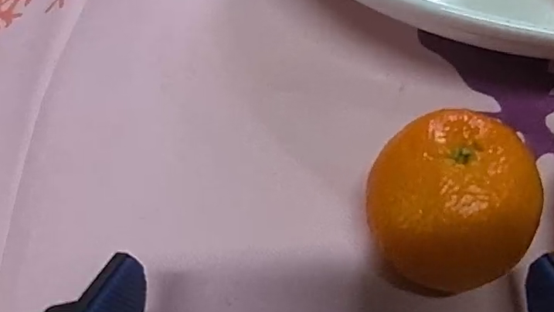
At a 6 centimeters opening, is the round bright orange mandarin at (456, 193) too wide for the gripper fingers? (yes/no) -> No
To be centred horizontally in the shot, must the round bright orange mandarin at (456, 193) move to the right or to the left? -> left
